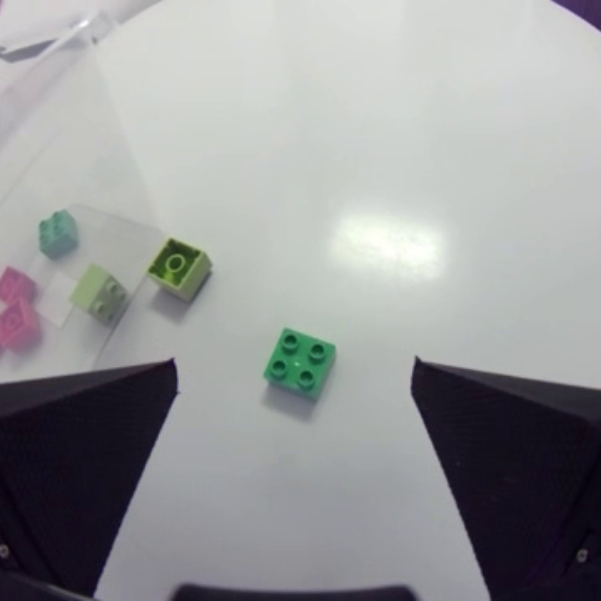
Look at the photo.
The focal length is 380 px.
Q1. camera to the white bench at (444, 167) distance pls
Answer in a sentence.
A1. Along the camera's viewing axis, the white bench at (444, 167) is 28.1 centimeters out.

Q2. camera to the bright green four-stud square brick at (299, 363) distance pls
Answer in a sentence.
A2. Along the camera's viewing axis, the bright green four-stud square brick at (299, 363) is 20.5 centimeters out.

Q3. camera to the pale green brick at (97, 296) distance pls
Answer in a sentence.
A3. Along the camera's viewing axis, the pale green brick at (97, 296) is 22.3 centimeters out.

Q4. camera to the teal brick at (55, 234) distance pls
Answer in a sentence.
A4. Along the camera's viewing axis, the teal brick at (55, 234) is 17.0 centimeters out.

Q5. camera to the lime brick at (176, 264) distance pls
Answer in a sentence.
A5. Along the camera's viewing axis, the lime brick at (176, 264) is 25.0 centimeters out.

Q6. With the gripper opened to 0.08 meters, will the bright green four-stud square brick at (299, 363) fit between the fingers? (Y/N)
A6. Y

